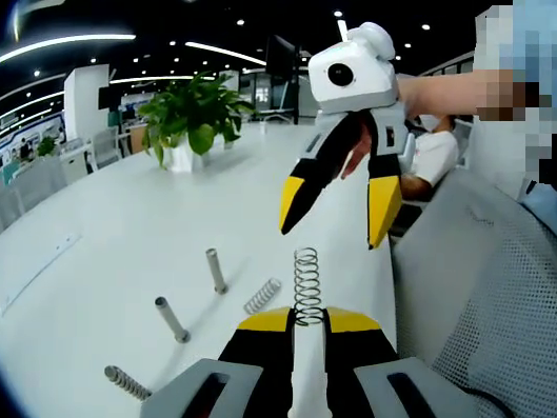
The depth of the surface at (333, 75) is 16.3 centimeters.
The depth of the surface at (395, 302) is 23.2 centimeters.
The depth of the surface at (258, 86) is 566.9 centimeters.
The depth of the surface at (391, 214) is 14.0 centimeters.
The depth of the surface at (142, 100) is 498.4 centimeters.
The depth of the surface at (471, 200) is 17.8 centimeters.
